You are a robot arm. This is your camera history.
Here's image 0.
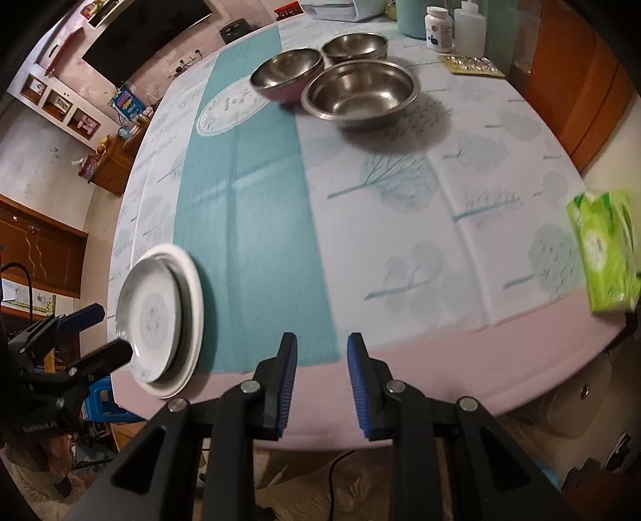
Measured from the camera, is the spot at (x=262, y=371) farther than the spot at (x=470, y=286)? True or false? False
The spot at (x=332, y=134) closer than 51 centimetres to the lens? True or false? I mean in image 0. True
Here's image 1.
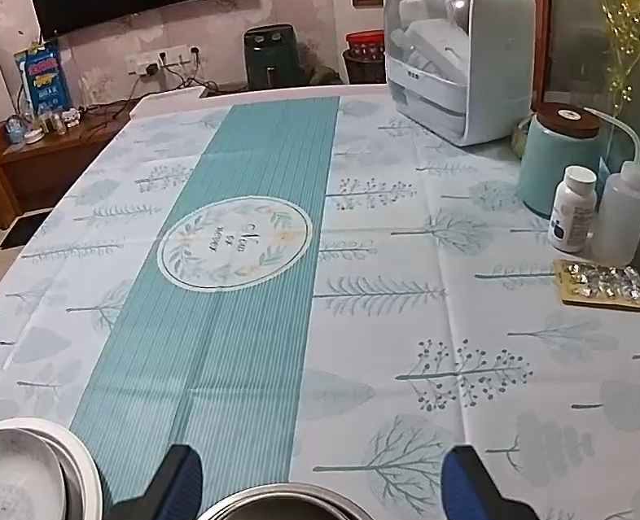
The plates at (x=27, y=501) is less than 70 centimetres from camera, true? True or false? True
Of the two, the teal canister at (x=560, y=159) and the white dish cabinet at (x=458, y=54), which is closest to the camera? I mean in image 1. teal canister
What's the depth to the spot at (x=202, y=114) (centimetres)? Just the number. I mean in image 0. 38.6
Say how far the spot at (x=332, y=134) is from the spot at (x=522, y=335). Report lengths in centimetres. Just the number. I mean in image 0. 29.9
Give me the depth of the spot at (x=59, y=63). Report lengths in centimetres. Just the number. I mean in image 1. 204.8
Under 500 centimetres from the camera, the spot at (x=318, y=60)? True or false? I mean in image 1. True
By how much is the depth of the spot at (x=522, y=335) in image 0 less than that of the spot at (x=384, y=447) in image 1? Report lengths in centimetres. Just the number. 20.1
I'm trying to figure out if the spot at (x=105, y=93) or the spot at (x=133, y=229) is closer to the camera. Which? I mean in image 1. spot at (x=133, y=229)
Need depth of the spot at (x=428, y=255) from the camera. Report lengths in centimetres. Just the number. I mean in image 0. 20.3
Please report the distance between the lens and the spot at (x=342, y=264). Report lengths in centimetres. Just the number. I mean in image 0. 22.5
